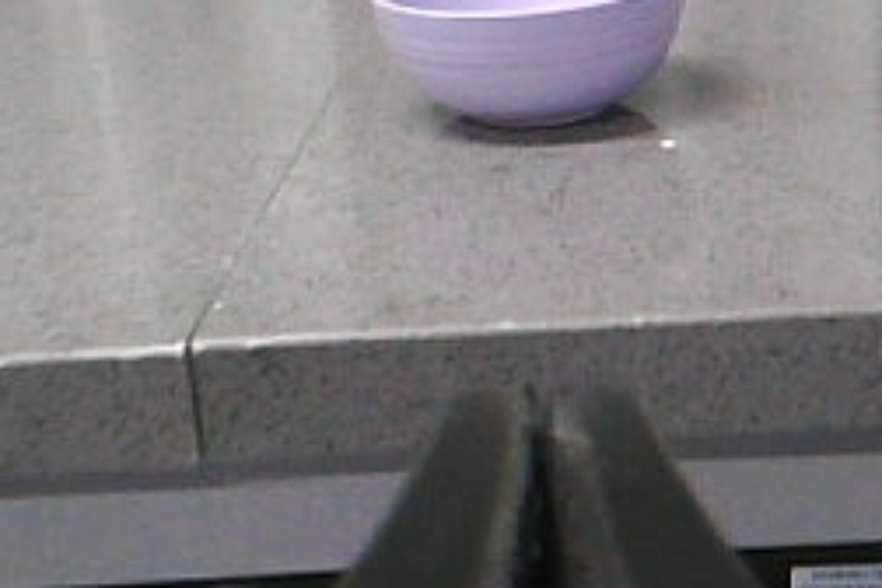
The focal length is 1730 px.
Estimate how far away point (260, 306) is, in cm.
54.3
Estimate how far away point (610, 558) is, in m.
0.092
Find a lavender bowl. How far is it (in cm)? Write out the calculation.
Pixel: (519, 33)
Opposite edges: (383, 33), (673, 33)
Span in the image = 673 − 383 = 290 px
True span ≈ 11.5 cm
Depth = focal length × true span / span in the image = 1730 × 11.5 / 290 = 68.6 cm
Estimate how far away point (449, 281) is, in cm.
55.1
